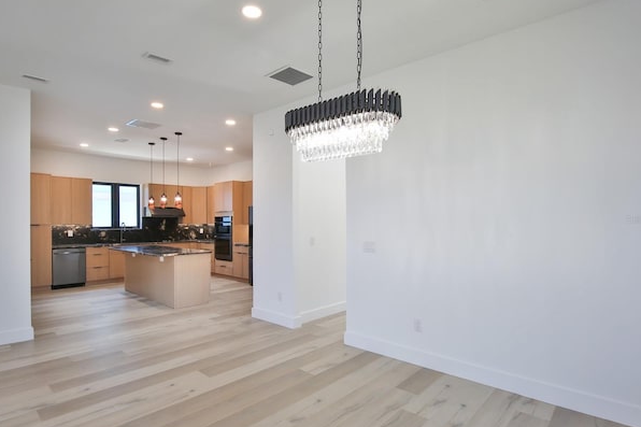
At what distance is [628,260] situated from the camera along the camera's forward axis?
2536 mm

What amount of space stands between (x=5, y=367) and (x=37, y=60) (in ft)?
9.74

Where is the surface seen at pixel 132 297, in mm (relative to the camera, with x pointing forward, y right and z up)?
(6725, -3478, -1558)

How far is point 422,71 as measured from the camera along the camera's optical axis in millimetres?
3588

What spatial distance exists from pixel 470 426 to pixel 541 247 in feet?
4.74

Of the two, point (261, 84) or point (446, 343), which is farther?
point (261, 84)

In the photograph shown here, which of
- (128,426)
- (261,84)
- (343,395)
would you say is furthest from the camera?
(261,84)

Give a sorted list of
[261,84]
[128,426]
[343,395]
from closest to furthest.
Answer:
[128,426] → [343,395] → [261,84]

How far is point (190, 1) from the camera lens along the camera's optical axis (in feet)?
8.64

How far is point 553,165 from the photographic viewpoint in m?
2.83

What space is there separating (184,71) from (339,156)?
2276 millimetres

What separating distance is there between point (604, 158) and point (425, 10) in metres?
1.70

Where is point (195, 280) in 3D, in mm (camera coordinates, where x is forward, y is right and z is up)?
(6091, -2102, -1122)

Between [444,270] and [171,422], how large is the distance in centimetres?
254

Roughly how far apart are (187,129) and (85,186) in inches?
142

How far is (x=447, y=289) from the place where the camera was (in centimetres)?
336

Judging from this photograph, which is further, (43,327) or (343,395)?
(43,327)

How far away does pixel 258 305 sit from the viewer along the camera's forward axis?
207 inches

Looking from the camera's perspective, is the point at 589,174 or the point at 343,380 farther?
the point at 343,380

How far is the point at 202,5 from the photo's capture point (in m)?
2.69

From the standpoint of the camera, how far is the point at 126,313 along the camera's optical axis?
553 cm

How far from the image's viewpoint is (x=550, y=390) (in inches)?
110

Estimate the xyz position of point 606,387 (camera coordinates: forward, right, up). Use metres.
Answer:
(2.59, 2.04, -1.25)
